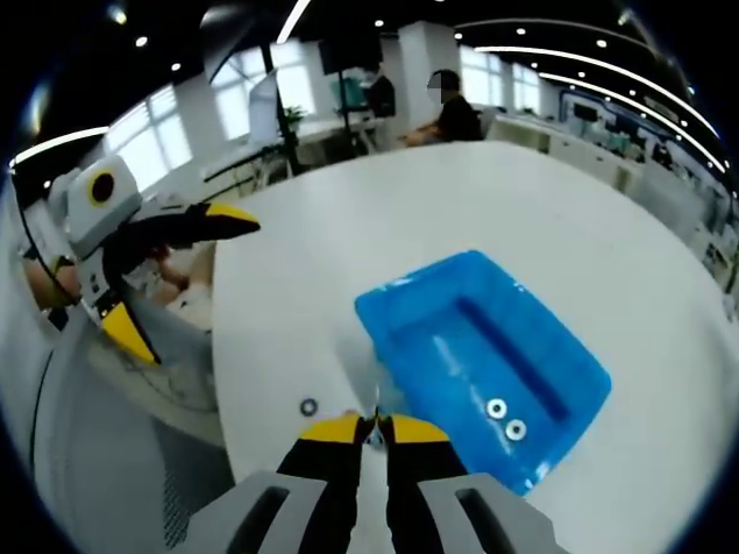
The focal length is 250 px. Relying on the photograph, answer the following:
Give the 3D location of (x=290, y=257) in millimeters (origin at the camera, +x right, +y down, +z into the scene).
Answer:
(-110, -27, 330)

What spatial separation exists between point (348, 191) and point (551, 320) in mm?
439

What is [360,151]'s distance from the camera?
2.094m

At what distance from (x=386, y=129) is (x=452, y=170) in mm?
1978

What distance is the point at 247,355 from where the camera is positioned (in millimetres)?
214

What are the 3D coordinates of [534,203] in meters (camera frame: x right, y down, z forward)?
(0.321, -0.151, 0.389)

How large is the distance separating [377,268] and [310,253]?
10.3cm

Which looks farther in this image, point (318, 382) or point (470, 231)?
point (470, 231)

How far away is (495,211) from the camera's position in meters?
0.368

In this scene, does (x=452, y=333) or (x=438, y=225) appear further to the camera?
(x=438, y=225)

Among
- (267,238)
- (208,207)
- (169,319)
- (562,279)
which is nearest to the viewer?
(208,207)

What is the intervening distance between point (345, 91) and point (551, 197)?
1555 mm

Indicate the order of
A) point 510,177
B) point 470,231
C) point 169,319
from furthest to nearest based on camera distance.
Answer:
point 510,177, point 470,231, point 169,319

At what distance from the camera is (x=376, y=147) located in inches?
85.04

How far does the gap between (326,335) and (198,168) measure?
12.406ft

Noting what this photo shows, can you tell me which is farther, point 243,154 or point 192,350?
point 243,154

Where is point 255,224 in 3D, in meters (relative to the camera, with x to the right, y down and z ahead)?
(-0.088, -0.042, 0.173)

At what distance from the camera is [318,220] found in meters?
0.403

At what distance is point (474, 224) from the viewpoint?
0.342 meters

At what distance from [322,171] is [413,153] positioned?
0.950 ft

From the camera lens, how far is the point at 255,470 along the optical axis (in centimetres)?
12.9

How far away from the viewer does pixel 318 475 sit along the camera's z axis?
0.052 m

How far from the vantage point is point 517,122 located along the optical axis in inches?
86.48
